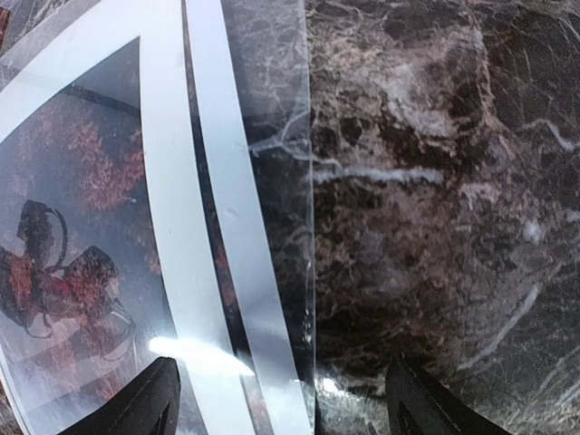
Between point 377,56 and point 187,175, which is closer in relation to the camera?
point 377,56

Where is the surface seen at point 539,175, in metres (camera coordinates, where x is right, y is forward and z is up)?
(0.089, 0.081, 0.015)

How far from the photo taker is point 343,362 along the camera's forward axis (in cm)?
10.4

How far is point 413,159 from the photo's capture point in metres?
0.096

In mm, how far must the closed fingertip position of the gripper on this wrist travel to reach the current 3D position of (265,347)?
18

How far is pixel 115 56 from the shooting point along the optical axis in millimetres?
131

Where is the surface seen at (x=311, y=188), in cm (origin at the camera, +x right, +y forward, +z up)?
(1.0, 10.6, 1.0)

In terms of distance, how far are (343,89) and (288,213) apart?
48 millimetres

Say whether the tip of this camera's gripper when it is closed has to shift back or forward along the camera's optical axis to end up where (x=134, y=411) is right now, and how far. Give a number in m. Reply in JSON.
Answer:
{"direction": "back", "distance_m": 0.032}

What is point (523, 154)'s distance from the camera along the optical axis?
8.3 centimetres

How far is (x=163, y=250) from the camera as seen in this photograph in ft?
0.399

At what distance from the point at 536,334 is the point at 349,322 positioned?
7.3 cm

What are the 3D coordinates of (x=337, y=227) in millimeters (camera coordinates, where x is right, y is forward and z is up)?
(19, 104, -3)

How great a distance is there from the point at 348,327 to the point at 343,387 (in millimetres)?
25

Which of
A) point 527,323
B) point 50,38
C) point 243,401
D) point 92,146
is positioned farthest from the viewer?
point 50,38

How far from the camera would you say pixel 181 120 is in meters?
0.118

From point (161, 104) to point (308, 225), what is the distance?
81mm

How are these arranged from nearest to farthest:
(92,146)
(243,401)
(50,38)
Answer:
(243,401) → (92,146) → (50,38)

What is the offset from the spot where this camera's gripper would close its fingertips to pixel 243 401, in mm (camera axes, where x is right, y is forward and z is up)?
(-16, 19, -24)

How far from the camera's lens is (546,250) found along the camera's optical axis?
81 millimetres

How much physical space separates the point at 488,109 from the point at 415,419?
0.337 feet

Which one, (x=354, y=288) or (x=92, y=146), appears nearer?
(x=354, y=288)

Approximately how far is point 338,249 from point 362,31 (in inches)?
3.19

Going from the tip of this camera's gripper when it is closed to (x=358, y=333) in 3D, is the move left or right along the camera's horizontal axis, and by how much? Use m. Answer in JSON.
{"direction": "right", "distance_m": 0.027}

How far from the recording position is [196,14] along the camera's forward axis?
0.115 metres

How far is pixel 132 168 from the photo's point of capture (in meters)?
0.127

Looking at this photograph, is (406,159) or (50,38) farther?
(50,38)
